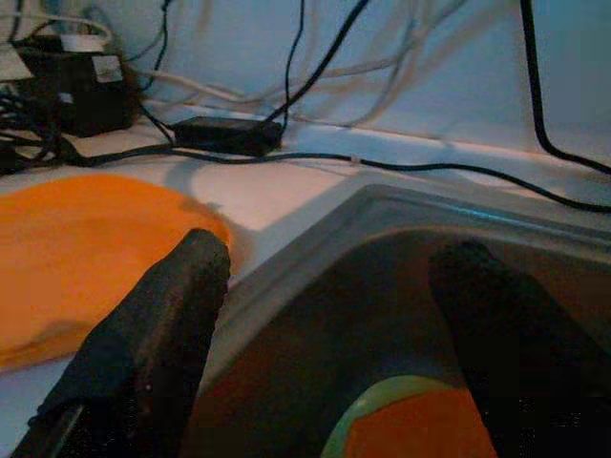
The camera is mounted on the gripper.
Please compare the spot at pixel (527,227) and the spot at pixel (22,387) and say which is nearer to the camera.
A: the spot at pixel (22,387)
B: the spot at pixel (527,227)
A: the spot at pixel (22,387)
whats closer to the camera the spot at pixel (503,301) or the spot at pixel (378,243)
A: the spot at pixel (378,243)
B: the spot at pixel (503,301)
B: the spot at pixel (503,301)
What is the depth value of the spot at pixel (218,28)?
A: 0.11 m
B: 1.03 m
C: 0.48 m
D: 0.22 m
C: 0.48 m
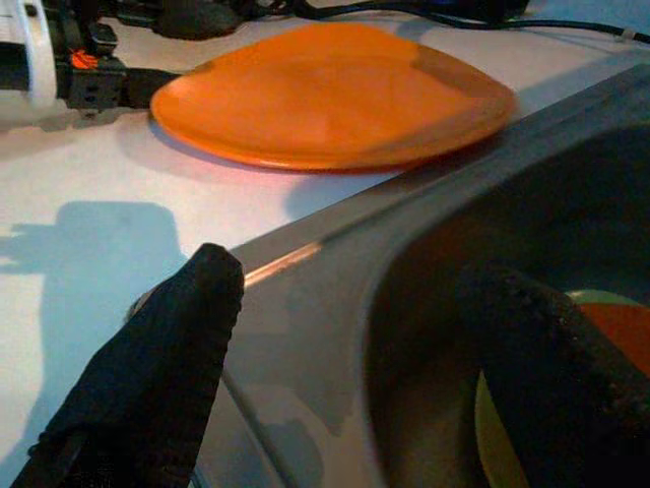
Please compare the spot at pixel (589,456) and the spot at pixel (336,51) and say which is nearer to the camera.
A: the spot at pixel (589,456)
B: the spot at pixel (336,51)
A: the spot at pixel (589,456)
whats closer to the camera the spot at pixel (73,39) or the spot at pixel (560,375)
A: the spot at pixel (560,375)
B: the spot at pixel (73,39)
A: the spot at pixel (560,375)
What is the depth value of the spot at pixel (245,437)?
A: 0.24 m
B: 0.12 m
C: 0.49 m
D: 0.06 m
B: 0.12 m
